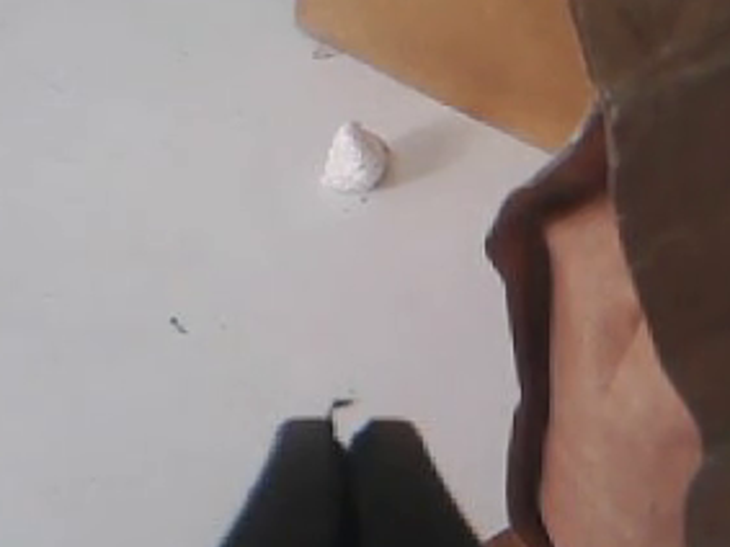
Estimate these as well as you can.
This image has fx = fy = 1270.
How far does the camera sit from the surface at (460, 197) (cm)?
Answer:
35 centimetres.
